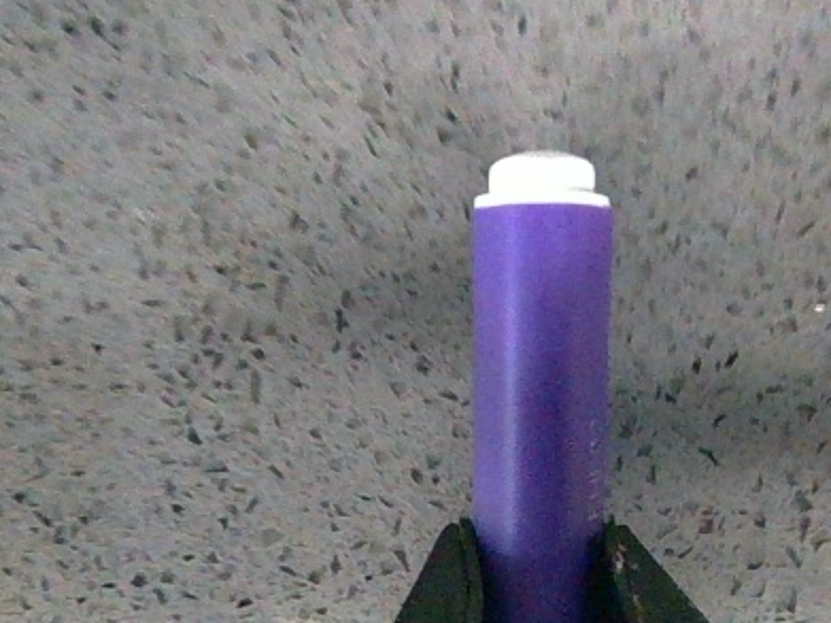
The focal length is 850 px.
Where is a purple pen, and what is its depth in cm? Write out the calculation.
Location: (540, 228)
Opposite edges: (473, 514), (605, 517)
Span in the image = sqrt((605 - 473)^2 + (517 - 514)^2) = 132 px
Real span: about 1.5 cm
Depth = focal length * real span / span in the image = 850 * 1.5 / 132 = 9.7 cm
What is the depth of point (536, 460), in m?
0.090
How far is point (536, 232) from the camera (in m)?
0.089
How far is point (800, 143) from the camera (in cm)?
11.3
